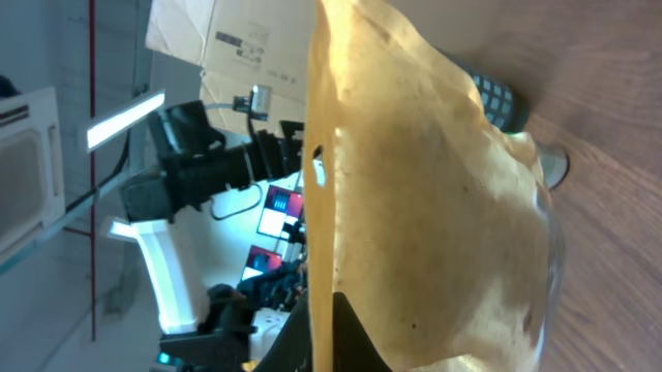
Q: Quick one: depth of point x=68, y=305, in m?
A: 4.06 meters.
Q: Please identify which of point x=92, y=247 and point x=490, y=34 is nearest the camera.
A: Closer: point x=490, y=34
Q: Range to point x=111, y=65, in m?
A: 3.58 meters.
